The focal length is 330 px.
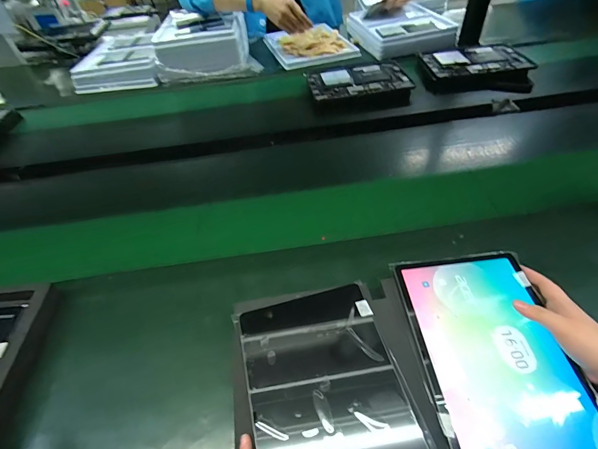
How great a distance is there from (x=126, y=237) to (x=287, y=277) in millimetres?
427

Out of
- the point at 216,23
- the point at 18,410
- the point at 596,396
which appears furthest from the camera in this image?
the point at 216,23

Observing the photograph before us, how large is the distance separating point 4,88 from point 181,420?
4.837 feet

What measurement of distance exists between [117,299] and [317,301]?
31.7cm

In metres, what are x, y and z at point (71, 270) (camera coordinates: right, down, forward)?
(-0.436, 0.088, 0.625)

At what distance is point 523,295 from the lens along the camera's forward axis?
0.42 metres

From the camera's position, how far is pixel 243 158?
0.82 metres

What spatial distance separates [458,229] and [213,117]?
820 millimetres

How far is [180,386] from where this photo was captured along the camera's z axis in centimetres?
40.9

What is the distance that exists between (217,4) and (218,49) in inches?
7.07

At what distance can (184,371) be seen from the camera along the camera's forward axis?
16.45 inches

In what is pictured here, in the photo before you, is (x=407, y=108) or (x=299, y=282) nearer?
(x=299, y=282)

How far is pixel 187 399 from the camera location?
39.9 centimetres

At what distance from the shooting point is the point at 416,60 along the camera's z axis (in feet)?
3.04

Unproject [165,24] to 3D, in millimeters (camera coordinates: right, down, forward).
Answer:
(-420, -629, 1029)

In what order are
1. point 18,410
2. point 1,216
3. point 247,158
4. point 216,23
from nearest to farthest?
point 18,410 → point 1,216 → point 247,158 → point 216,23

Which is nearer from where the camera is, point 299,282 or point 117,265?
point 299,282

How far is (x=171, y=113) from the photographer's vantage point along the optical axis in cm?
104.5

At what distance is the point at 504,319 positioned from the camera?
1.329 ft

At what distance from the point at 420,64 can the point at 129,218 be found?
0.85m

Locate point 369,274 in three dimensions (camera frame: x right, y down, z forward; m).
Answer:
(0.104, 0.074, 0.482)

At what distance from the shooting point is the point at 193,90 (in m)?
0.99

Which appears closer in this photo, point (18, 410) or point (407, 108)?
point (18, 410)
